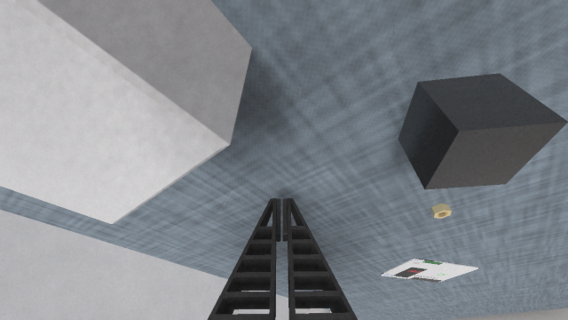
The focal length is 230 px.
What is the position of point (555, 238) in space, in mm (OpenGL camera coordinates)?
(223, -65, -185)

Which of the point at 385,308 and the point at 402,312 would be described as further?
the point at 402,312

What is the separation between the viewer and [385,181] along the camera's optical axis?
12.7cm

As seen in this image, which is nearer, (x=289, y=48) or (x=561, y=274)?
(x=289, y=48)

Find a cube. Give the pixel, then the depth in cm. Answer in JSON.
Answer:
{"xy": [114, 98], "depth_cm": 3.3}

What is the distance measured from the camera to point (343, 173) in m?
0.122

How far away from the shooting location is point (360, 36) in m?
0.072

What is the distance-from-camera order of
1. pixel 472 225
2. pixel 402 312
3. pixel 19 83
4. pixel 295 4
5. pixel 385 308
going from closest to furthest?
pixel 19 83
pixel 295 4
pixel 472 225
pixel 385 308
pixel 402 312

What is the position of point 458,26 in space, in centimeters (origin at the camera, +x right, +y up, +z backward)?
(5.4, 4.1, -7.0)

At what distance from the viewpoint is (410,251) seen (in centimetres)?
20.2

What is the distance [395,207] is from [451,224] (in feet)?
0.182

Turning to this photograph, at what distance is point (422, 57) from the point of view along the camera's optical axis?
0.251 ft

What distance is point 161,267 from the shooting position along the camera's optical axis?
1.506ft

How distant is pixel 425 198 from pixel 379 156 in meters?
0.056

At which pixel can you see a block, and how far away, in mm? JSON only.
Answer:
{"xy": [474, 131], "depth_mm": 64}

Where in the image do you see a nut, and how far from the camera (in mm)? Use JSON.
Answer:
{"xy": [440, 211], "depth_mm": 142}

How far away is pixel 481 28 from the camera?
70 millimetres

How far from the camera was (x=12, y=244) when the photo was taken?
1.035ft

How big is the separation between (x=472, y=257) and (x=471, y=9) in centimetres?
23.7

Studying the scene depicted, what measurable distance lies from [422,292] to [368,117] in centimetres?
33.7

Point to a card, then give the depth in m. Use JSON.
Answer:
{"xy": [428, 270], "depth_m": 0.240}
